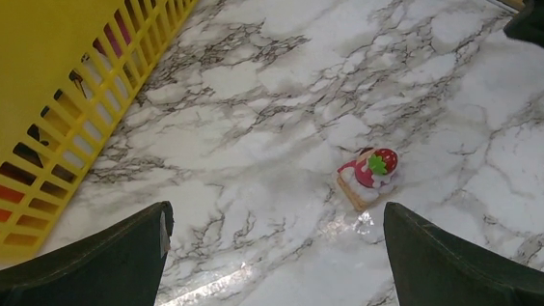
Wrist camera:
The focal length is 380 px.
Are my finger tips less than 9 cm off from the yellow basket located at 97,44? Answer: no
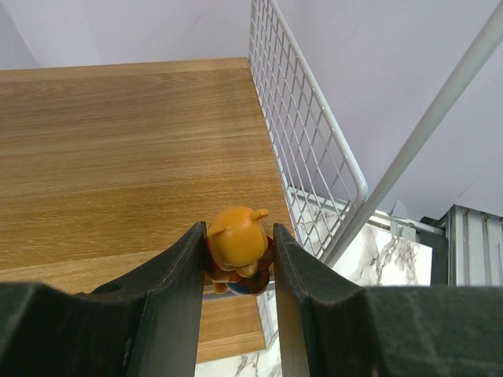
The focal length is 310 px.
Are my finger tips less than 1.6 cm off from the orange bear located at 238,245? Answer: no
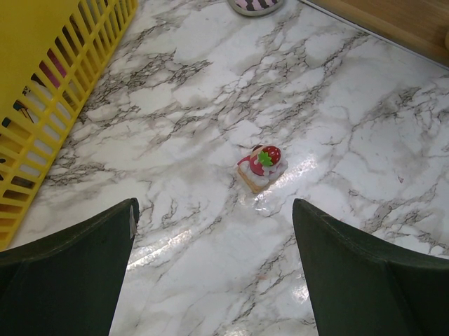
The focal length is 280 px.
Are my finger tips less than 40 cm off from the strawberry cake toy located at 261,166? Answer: yes
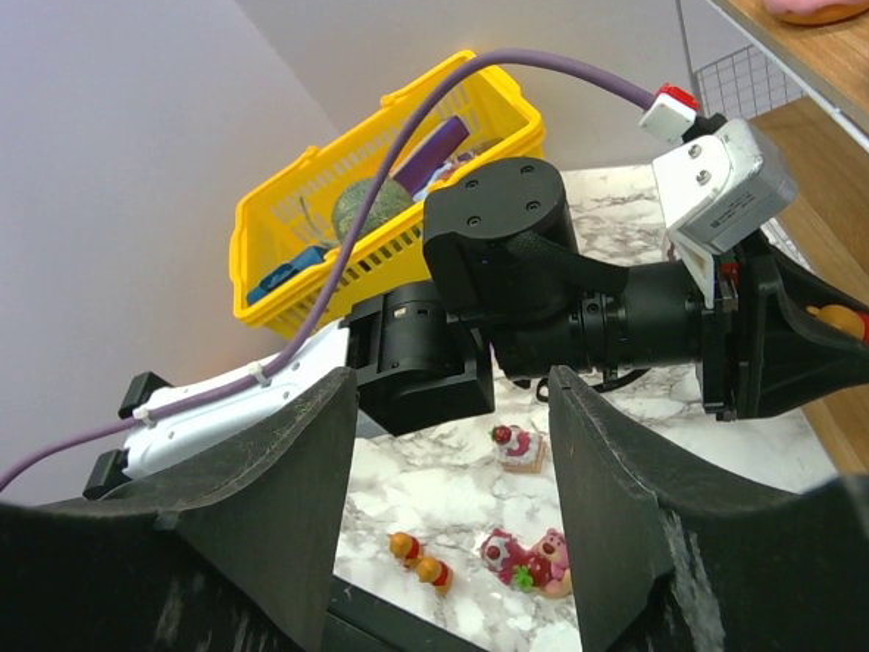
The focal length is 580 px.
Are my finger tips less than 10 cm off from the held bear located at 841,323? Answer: no
